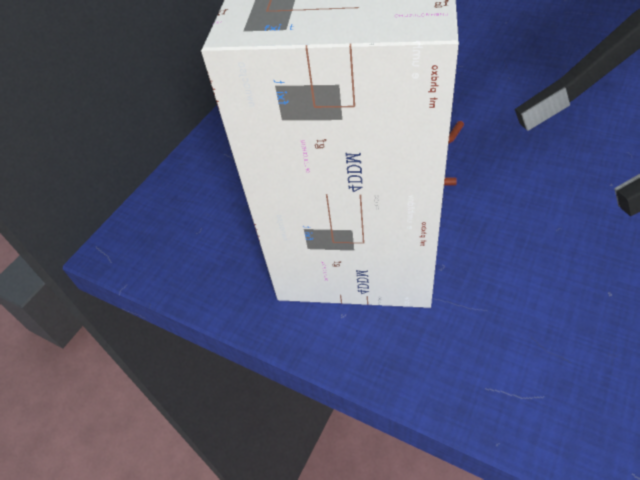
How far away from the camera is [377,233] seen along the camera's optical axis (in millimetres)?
283

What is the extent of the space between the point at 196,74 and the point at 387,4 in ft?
0.903

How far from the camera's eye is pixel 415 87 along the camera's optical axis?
0.210m

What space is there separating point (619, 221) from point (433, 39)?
0.237 m

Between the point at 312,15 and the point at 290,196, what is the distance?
0.087 meters

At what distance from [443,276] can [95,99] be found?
0.866 ft

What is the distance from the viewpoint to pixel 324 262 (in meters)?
0.309

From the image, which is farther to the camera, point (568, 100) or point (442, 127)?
point (568, 100)

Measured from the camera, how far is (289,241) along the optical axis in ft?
0.976

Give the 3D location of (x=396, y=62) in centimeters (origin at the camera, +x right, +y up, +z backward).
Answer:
(2.9, 6.7, -20.2)

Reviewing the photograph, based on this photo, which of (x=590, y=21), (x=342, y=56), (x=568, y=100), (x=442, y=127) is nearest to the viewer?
(x=342, y=56)

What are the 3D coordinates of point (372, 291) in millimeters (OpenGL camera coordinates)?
(32, -31, -327)

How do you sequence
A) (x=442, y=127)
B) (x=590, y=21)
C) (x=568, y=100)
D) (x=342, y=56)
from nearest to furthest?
1. (x=342, y=56)
2. (x=442, y=127)
3. (x=568, y=100)
4. (x=590, y=21)

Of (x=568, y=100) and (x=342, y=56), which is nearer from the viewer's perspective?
(x=342, y=56)

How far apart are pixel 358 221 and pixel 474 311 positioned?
10.6 cm

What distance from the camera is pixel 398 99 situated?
21.5 cm

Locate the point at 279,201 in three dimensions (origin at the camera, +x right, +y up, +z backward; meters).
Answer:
(-0.021, 0.020, -0.272)

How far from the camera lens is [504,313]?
326mm

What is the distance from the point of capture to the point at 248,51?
20.6 cm

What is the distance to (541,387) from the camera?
295 millimetres

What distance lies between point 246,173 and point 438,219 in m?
0.098

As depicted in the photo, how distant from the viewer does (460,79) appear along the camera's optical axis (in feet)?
1.560

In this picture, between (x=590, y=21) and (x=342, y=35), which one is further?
(x=590, y=21)
